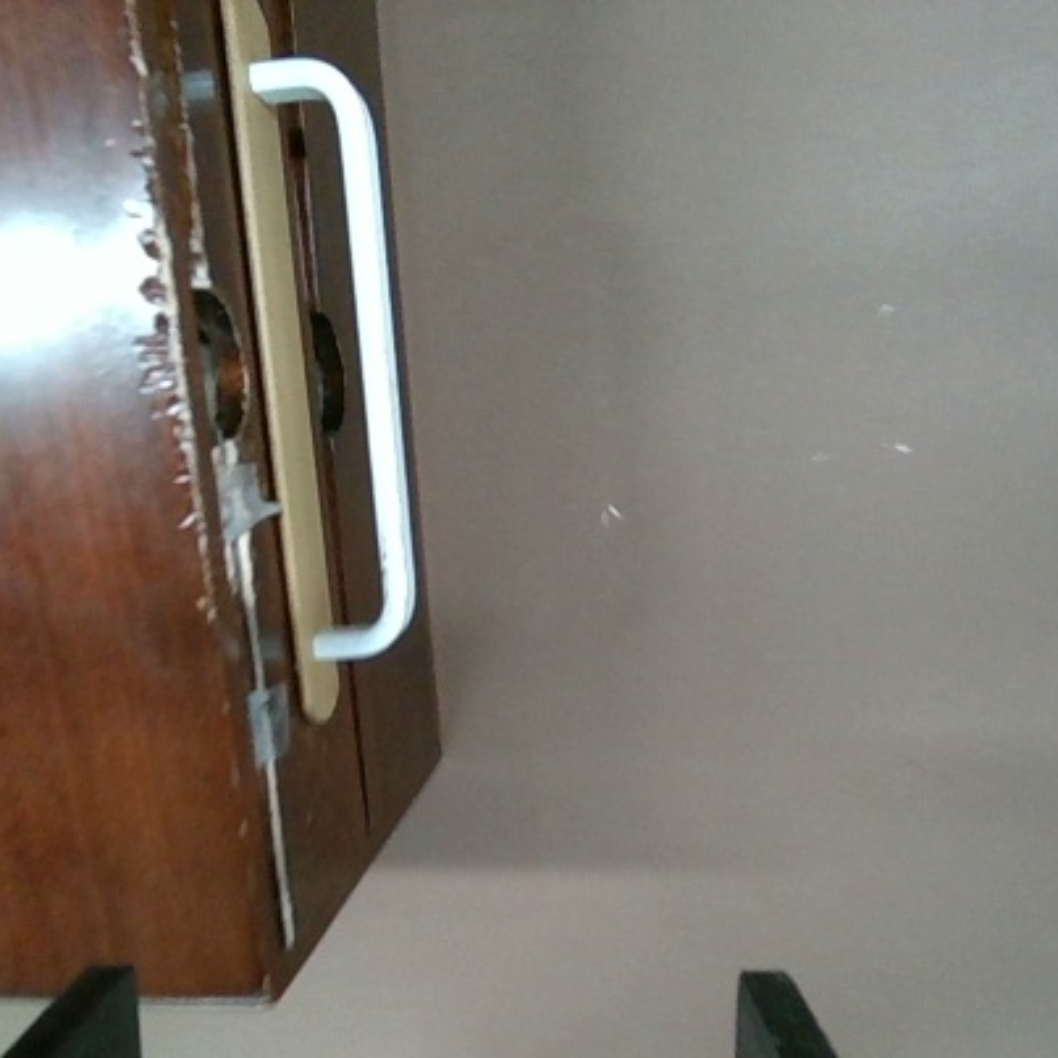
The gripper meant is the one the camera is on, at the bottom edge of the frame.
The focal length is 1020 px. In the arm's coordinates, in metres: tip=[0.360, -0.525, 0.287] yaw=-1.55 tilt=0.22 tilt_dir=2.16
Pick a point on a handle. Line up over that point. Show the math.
Handle: at (279, 80)
Where the gripper would land: (601, 643)
Error right in the image ≈ -0.072 m
Error up in the image ≈ 0.189 m
Image right, in the arm's axes = (cos(yaw), sin(yaw)) = (cos(-1.55), sin(-1.55)) = (0.021, -1.000)
Image up, in the arm's axes = (-sin(yaw), cos(yaw)) = (1.000, 0.021)
Move = error right · image right + error up · image up = -0.072 · (0.021, -1.000) + 0.189 · (1.000, 0.021) = (0.187, 0.076) m
Goal = tip + move = (0.360, -0.525) + (0.187, 0.076) = (0.547, -0.449) m
Length of the move = √(0.187² + 0.076²) = 0.202 m
Lined up already (within 0.02 m)? 0.202 ≥ 0.02, so no
